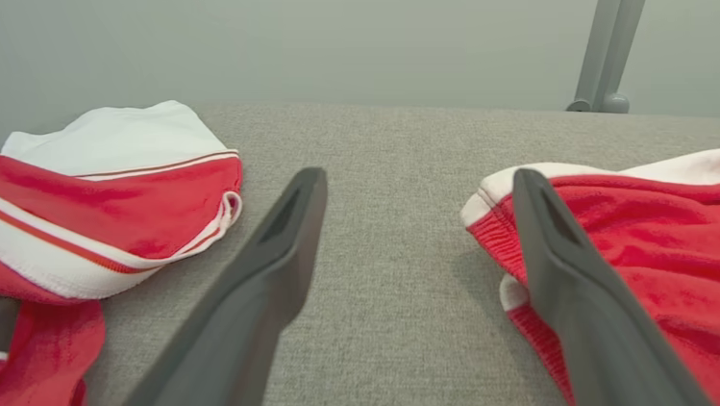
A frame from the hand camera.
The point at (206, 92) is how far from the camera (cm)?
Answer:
Depth: 69.6 centimetres.
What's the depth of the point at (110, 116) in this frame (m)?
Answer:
I'd estimate 0.344 metres.
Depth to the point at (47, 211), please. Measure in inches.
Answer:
Estimated at 8.3 inches.
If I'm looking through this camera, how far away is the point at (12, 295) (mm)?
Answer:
Depth: 181 millimetres.
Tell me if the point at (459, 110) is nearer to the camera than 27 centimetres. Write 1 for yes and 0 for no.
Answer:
0
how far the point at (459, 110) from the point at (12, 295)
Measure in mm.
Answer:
Just about 300 millimetres.
